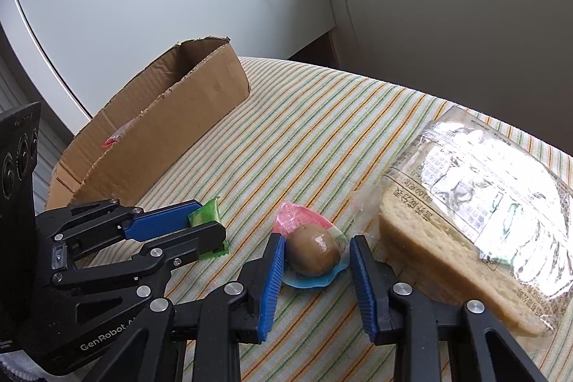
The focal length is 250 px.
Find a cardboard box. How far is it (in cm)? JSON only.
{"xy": [197, 82], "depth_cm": 18.5}
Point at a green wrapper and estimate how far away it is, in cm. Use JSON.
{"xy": [208, 212], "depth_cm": 15.4}
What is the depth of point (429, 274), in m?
0.101
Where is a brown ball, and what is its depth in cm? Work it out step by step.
Position in the image: (312, 248)
Endpoints: (294, 229), (328, 270)
Span in pixels = √((328 − 294)² + (270 − 229)²) = 53 px
Actual span ≈ 2.6 cm
Distance from the camera = focal length × actual span ÷ span in pixels = 250 × 2.6 ÷ 53 = 12.3 cm
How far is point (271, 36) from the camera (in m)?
0.493
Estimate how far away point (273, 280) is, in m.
0.089
